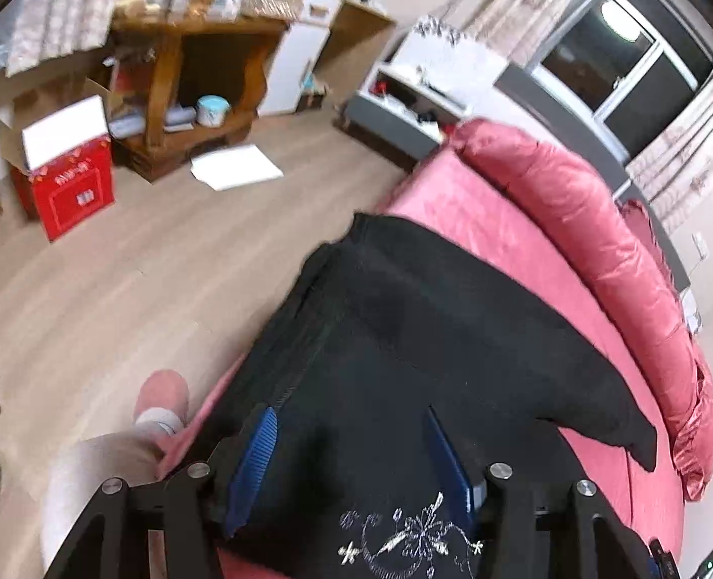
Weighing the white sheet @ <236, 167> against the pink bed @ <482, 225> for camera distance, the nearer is the pink bed.
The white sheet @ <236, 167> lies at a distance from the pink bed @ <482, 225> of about 909 millimetres.
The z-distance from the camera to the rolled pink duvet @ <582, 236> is 559 millimetres.
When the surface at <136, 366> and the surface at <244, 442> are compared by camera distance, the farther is the surface at <136, 366>.
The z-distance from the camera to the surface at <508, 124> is 1391 millimetres.
